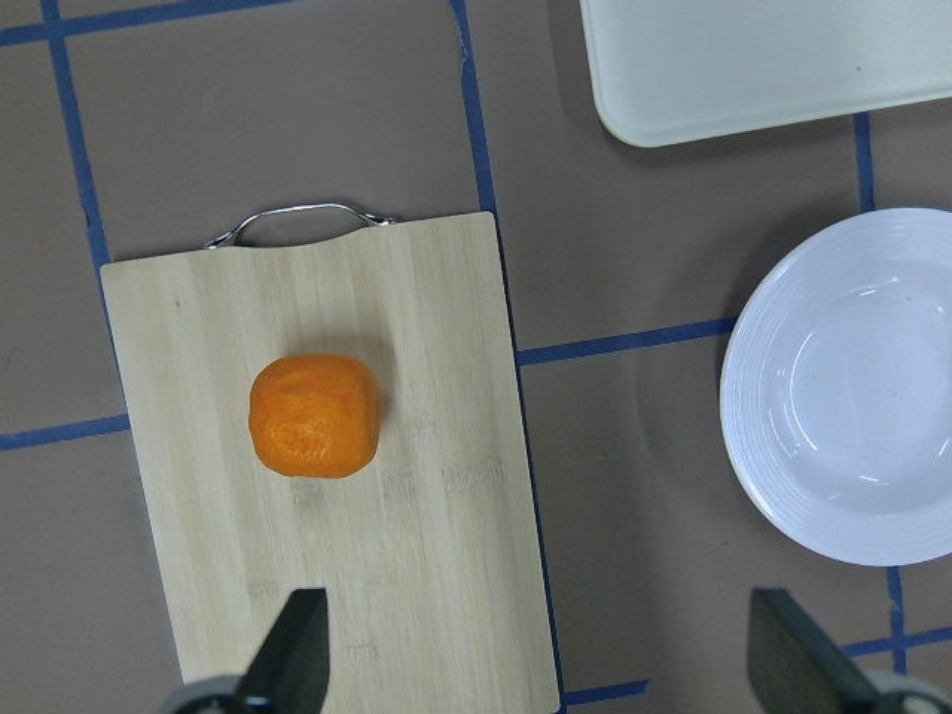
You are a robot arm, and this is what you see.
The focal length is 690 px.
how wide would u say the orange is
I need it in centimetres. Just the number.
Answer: 7
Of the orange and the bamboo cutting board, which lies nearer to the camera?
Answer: orange
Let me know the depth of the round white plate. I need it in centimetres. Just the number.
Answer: 45
